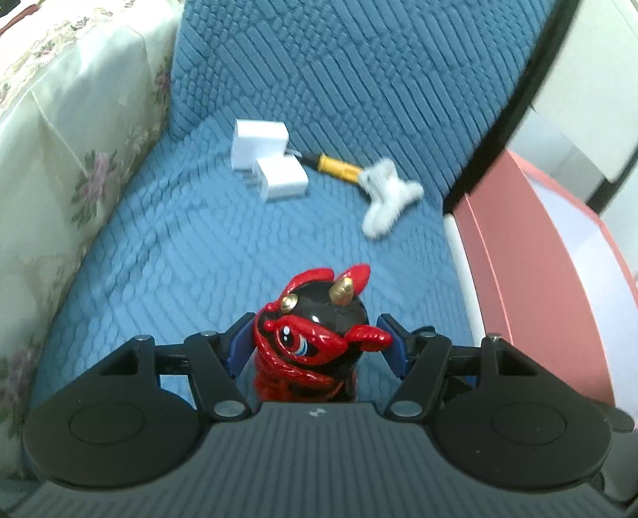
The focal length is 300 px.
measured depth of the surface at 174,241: 9.4 in.
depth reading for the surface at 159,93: 10.5 in.
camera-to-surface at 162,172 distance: 11.0 in.
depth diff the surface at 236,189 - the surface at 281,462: 9.9 in.
